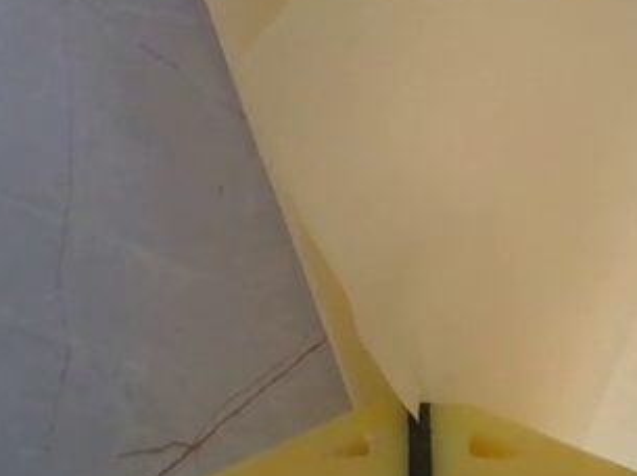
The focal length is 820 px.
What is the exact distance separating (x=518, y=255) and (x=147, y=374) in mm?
45

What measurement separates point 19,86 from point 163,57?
0.014 metres

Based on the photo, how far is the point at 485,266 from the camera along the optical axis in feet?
0.324

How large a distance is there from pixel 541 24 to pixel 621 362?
0.046 m

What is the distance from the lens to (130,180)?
0.291 feet

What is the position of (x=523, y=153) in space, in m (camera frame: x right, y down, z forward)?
(0.025, -0.010, 0.097)

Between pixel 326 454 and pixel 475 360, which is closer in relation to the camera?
pixel 326 454

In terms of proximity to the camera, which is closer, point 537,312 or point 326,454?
point 326,454

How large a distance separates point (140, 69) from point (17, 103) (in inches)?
0.48

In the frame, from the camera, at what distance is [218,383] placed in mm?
96

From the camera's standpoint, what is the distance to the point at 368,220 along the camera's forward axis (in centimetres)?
9.5

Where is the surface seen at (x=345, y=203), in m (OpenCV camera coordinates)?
(0.003, -0.004, 0.094)

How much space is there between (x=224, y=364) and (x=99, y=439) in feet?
0.049

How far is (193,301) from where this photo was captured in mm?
93

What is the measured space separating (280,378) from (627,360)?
46 millimetres

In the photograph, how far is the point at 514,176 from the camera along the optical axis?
3.82 inches

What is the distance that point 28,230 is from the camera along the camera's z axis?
0.287 ft

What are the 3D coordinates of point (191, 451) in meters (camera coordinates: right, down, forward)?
(-0.014, 0.024, 0.097)

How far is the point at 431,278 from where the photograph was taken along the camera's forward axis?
0.320ft

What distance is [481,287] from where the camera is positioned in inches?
3.91
